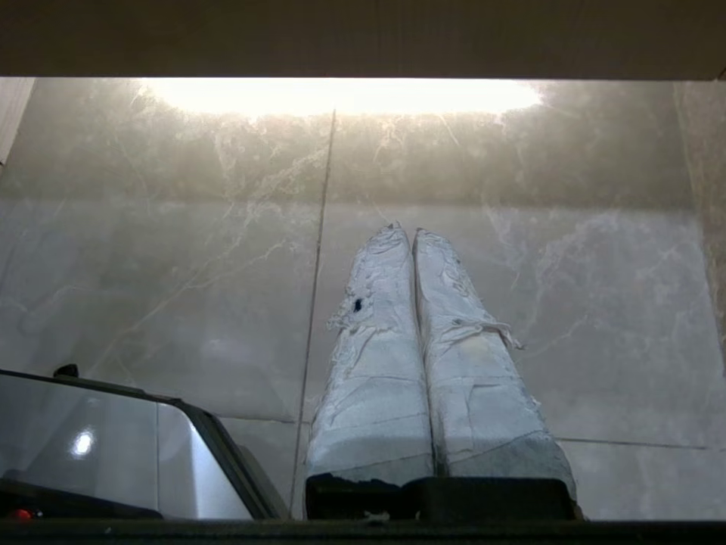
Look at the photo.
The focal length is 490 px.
Q1. What is the distance between pixel (144, 307) and pixel (163, 361), measured point to point? (in millimeters)
A1. About 80 millimeters

Q2. depth from camera for pixel (144, 307)
(in millimeters)
A2. About 647 millimeters

Q3. What distance separates pixel (102, 349) from the camera? (in millimeters)
A3. About 630 millimeters

Q4. please estimate depth for pixel (510, 275)
(in millimeters)
A4. About 636 millimeters

Q5. From the camera, how far is pixel (232, 333)? (in millimeters)
A5. About 628 millimeters

